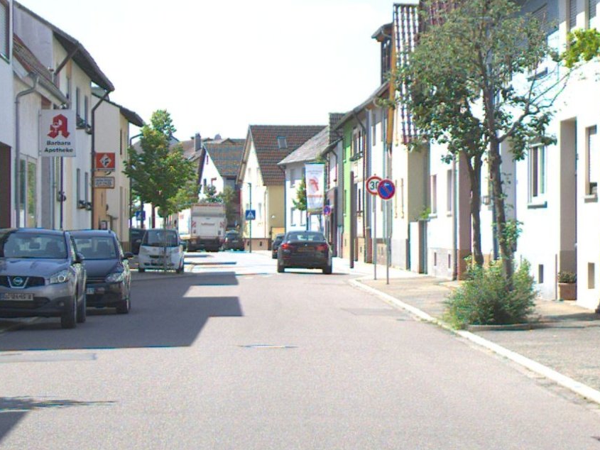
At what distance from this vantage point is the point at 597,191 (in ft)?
157

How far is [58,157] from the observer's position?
211ft

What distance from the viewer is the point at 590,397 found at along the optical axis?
23.3 meters

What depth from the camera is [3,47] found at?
4997 cm

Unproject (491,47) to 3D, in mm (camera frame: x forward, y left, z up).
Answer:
(37723, -2950, 2725)

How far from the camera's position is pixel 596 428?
19609 mm

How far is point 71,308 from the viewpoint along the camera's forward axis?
1511 inches

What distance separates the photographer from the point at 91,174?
77.4m

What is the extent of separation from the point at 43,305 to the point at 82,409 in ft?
59.0

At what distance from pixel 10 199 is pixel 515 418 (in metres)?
31.4

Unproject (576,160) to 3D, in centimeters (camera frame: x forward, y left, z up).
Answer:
(4852, -548, 129)

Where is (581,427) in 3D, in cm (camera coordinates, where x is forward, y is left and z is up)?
(1965, -227, -162)

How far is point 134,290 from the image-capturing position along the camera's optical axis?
45302mm

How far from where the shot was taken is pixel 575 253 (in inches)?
1915

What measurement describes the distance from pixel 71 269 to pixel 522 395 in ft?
53.5
